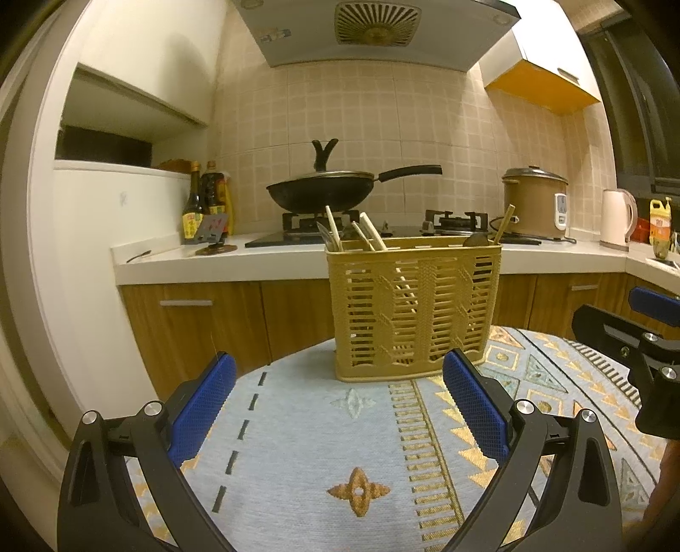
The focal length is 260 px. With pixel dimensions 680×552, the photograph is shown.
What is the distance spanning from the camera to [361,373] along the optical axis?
0.28 meters

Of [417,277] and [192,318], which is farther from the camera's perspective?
[192,318]

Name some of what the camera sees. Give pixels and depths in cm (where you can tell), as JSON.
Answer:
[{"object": "yellow basket", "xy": [414, 312], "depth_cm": 25.1}, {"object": "spoon", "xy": [475, 239]}, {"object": "patterned cloth", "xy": [297, 424], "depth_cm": 21.8}]

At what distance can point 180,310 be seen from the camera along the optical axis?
1.625 feet

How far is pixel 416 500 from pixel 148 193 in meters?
0.87

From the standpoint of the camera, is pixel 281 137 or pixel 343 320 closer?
pixel 343 320

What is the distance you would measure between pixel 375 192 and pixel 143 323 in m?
0.91

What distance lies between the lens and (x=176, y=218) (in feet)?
2.43

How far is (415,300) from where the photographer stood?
0.811ft

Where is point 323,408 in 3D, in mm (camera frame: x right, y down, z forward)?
(-16, 127, 240)

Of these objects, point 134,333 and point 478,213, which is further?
point 478,213

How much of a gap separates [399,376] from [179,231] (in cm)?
83.2

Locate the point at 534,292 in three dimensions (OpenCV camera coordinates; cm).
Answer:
(44.7, 2.5, 48.0)

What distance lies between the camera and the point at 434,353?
0.27m

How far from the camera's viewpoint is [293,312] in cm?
49.3

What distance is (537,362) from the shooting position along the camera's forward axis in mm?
252

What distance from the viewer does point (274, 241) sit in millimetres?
548

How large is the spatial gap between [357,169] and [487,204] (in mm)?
585
